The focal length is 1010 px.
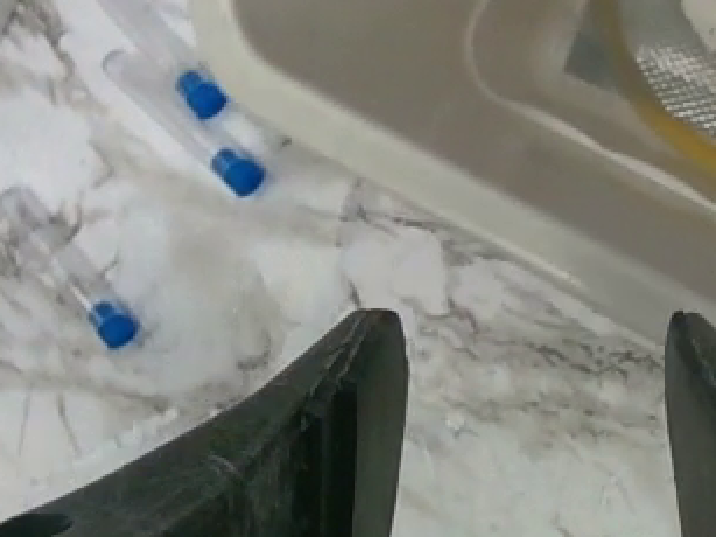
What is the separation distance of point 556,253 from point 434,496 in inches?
7.77

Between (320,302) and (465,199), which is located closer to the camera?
(465,199)

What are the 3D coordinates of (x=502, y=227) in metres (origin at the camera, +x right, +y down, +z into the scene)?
(0.028, -0.008, 0.191)

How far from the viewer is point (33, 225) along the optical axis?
45.3 cm

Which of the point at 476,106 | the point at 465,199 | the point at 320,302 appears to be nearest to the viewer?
the point at 465,199

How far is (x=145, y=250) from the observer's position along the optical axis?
425mm

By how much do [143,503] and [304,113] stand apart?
5.37 inches

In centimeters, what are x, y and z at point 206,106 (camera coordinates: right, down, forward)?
(-5.5, -6.2, 39.8)

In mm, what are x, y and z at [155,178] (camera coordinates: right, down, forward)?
(-77, -36, 421)

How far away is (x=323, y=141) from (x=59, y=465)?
0.944 feet

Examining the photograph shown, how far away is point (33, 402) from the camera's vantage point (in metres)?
0.458

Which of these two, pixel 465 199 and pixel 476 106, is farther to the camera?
pixel 476 106

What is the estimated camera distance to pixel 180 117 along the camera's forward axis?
409mm

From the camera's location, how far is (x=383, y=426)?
0.449 ft

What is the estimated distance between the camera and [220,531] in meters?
0.079

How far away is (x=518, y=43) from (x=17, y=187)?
0.780 ft

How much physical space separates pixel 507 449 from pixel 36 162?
0.234 metres

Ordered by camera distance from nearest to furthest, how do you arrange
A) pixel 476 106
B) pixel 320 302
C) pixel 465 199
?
pixel 465 199
pixel 476 106
pixel 320 302

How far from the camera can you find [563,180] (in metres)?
0.219

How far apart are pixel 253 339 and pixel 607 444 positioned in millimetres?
143

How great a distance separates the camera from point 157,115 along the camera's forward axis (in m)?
0.415

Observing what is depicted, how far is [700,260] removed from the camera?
0.199 metres
